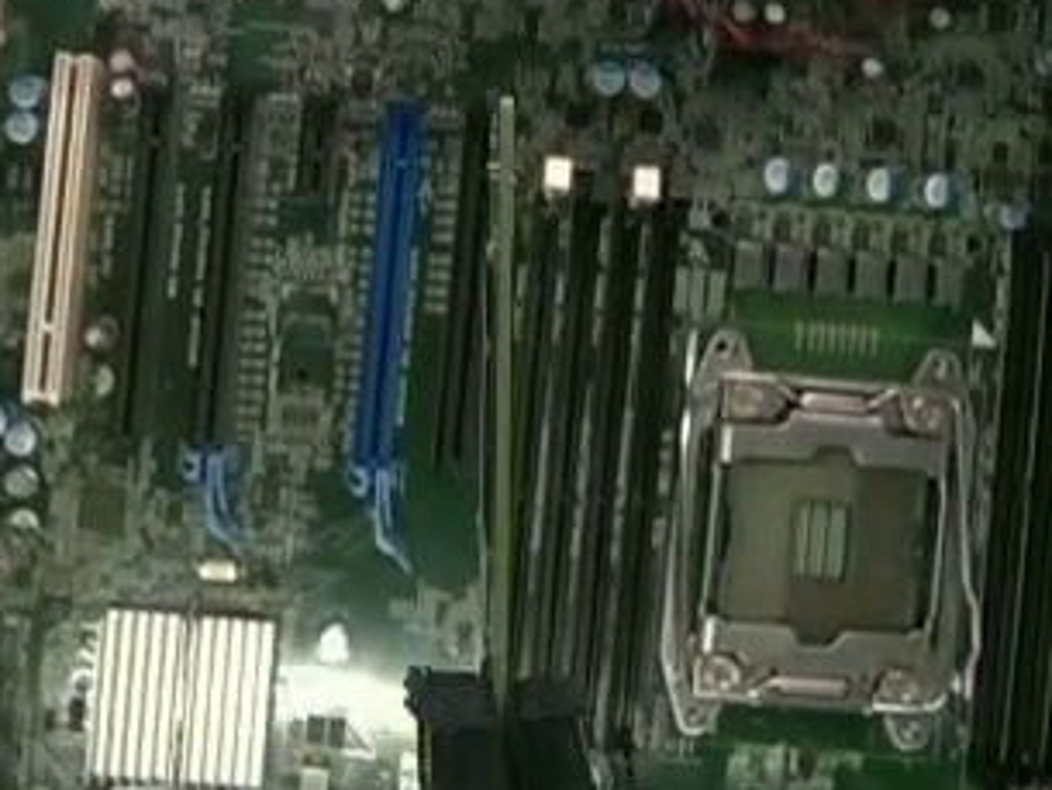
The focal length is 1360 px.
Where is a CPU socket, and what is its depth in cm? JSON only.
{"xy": [819, 577], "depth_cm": 34.4}
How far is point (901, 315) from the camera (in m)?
0.35
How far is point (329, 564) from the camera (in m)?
0.34
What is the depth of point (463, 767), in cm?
12.5
